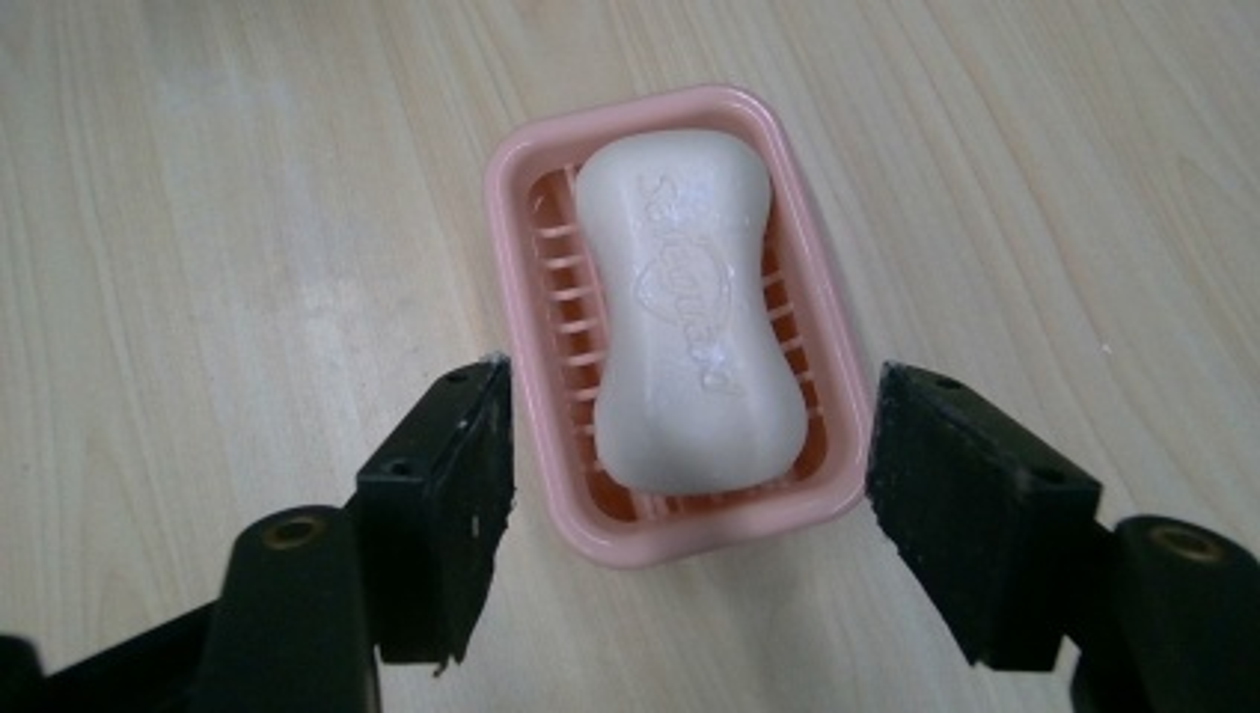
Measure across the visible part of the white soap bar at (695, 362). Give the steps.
Physical span ≈ 8.9 cm
Endpoints: (677, 130), (706, 492)
Apparent span = sqrt((706 - 677)^2 + (492 - 130)^2) = 363 px
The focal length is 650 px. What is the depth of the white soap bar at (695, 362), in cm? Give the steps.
Depth = focal length * physical span / apparent span = 650 * 8.9 / 363 = 15.9 cm
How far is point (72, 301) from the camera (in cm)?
20.3
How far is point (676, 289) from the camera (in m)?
0.15
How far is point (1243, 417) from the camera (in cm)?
18.6
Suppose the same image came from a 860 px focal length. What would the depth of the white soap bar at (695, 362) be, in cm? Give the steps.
Depth = focal length * physical span / apparent span = 860 * 8.9 / 363 = 21.1 cm
